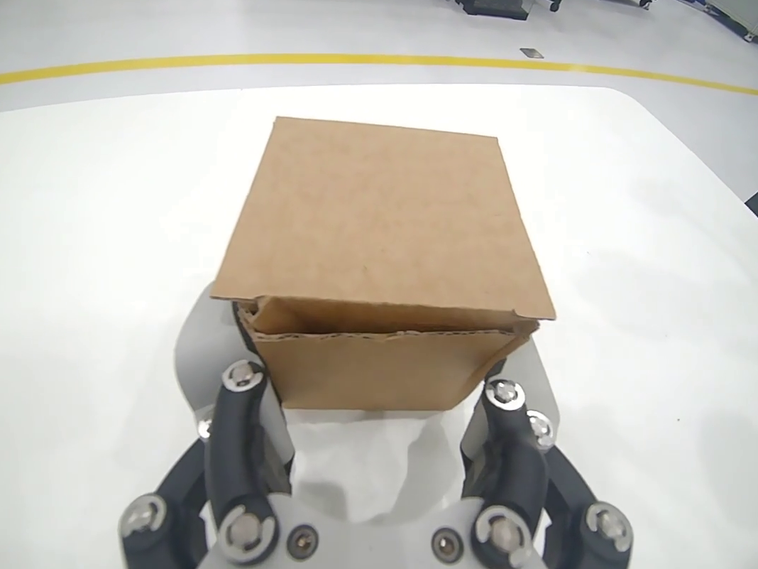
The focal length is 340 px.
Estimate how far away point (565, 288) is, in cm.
20.3
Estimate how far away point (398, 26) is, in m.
1.936
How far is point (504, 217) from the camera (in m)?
0.100
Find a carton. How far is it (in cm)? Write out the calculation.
Pixel: (385, 232)
Edges: (224, 257), (545, 282)
Size in the image = √((545 - 224)² + (282 - 257)²) = 322 px
Physical size ≈ 8.3 cm
Depth = focal length · physical size / size in the image = 340 · 8.3 / 322 = 8.8 cm
